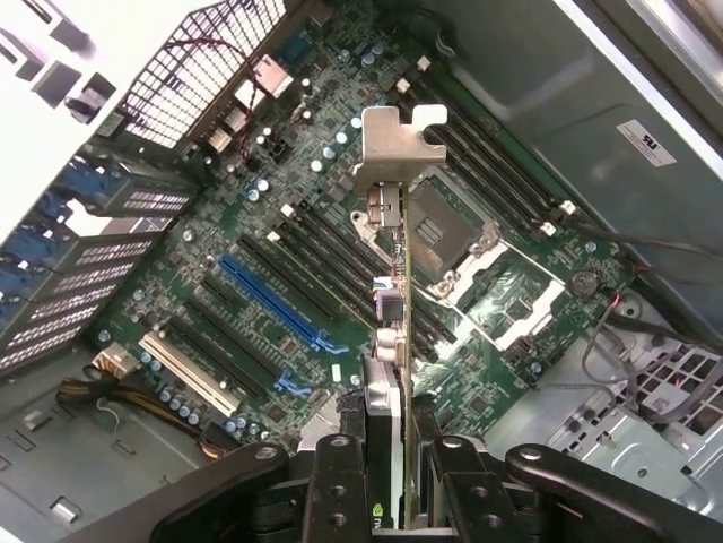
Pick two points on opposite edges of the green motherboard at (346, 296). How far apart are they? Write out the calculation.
True size: about 30.4 cm
Endpoints: (235, 433), (492, 118)
Size in pixels = sqrt((492 - 235)^2 + (433 - 118)^2) = 407 px
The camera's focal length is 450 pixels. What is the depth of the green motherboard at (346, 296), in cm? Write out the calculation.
Depth = focal length * true size / size in pixels = 450 * 30.4 / 407 = 33.6 cm
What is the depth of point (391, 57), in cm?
31.2
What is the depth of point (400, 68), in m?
0.312
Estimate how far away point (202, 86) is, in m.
0.253
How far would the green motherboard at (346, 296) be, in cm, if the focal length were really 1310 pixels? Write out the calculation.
Depth = focal length * true size / size in pixels = 1310 * 30.4 / 407 = 97.8 cm
